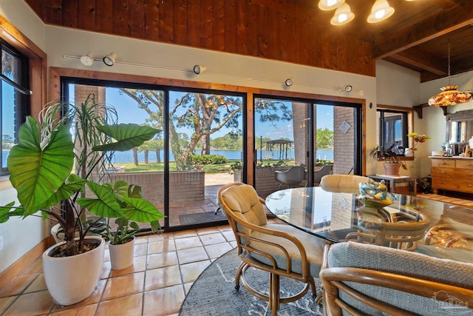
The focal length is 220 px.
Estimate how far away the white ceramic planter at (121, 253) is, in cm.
210.2
